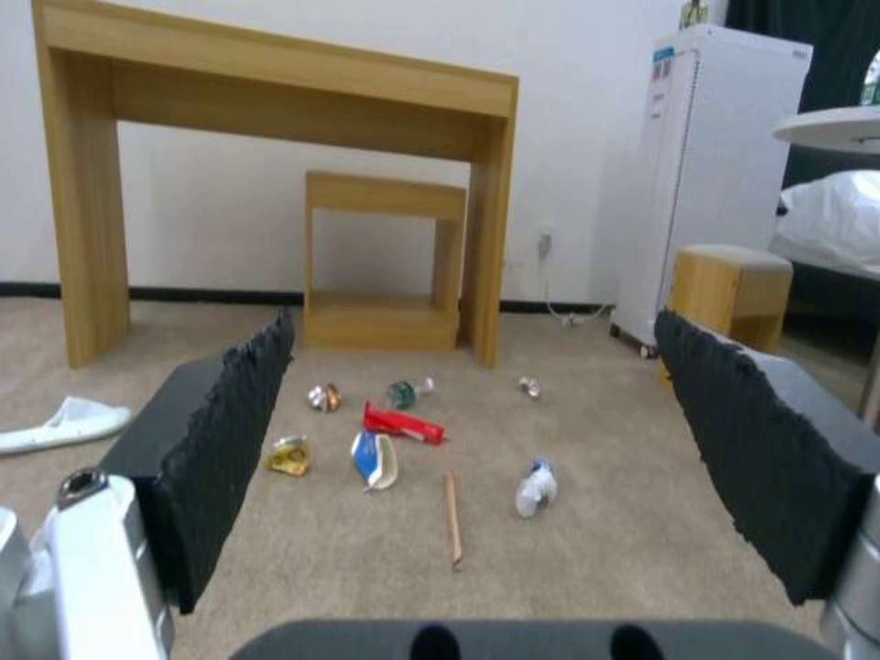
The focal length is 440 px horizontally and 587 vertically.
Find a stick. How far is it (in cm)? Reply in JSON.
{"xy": [450, 475], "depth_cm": 100.0}
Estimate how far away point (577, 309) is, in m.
2.36
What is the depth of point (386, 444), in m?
0.96
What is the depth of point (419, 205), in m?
1.58
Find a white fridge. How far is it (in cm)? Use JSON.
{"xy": [707, 177], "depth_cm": 173.8}
